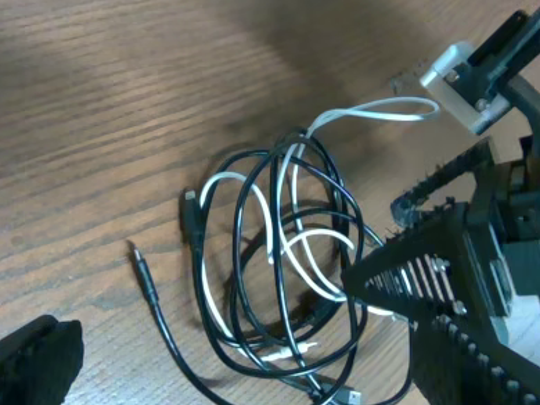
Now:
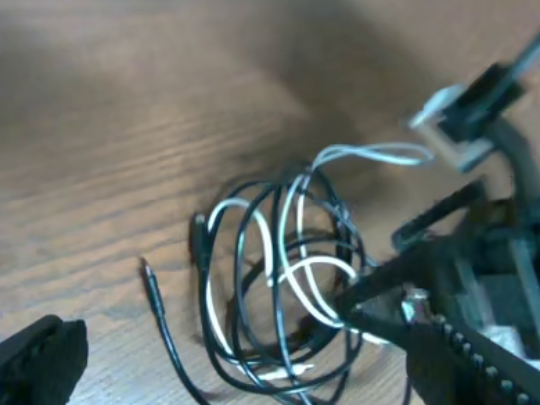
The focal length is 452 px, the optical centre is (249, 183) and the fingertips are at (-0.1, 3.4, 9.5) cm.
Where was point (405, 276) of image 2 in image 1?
[423, 246]
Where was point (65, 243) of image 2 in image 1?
[42, 229]
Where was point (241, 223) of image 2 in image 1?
[239, 198]
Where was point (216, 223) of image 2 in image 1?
[208, 199]
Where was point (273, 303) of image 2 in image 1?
[275, 281]
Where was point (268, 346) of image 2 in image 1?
[269, 326]
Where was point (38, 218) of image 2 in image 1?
[8, 203]
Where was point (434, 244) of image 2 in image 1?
[453, 211]
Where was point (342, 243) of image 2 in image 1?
[339, 213]
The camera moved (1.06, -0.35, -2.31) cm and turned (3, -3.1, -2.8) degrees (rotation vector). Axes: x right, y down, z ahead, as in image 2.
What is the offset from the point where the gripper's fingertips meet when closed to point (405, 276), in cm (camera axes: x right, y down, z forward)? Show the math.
Match in image 1: (423, 246)
Lens distortion: small
Corrected for the turn = (423, 246) rotated by (-3, 3.1, 2.8) degrees = (449, 281)
Shift in x = 449 - 405 = 44 px
Pixels from centre = 449 - 249 = 200 px
Depth = (focal length · move right - pixels from centre · move ahead) / shift = (452 · 1.06 - 200 · (-2.31)) / 44 = (479.12 - (-462)) / 44 = 941.12 / 44 = 21.4 cm
Right of the camera = (x - centre x) · depth / focal length = (405 - 249) · 21.4 / 452 = 7.4 cm
Down from the camera = (y - centre y) · depth / focal length = (276 - 183) · 21.4 / 452 = 4.4 cm
Offset = (right, down, depth) - fingertips = (7.4, 4.4, 21.4) - (-0.1, 3.4, 9.5) = (7.5, 1.0, 11.9) cm
If I closed now, would that point be between the fingertips? no
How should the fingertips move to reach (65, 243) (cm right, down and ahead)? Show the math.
Match in image 1: (42, 229)
Lens distortion: small
Corrected for the turn = (42, 229) rotated by (-3, 3.1, 2.8) degrees = (67, 242)
Shift in x = 67 - 65 = 2 px, too small to triangulate
Estimated depth ≈ 26.0 cm
Right of the camera = (x - centre x) · depth / focal length = (65 - 249) · 26.0 / 452 = -10.6 cm
Down from the camera = (y - centre y) · depth / focal length = (243 - 183) · 26.0 / 452 = 3.5 cm
Offset = (right, down, depth) - fingertips = (-10.6, 3.5, 26.0) - (-0.1, 3.4, 9.5) = (-10.5, 0.1, 16.5) cm
If I closed now, would that point be between the fingertips? no
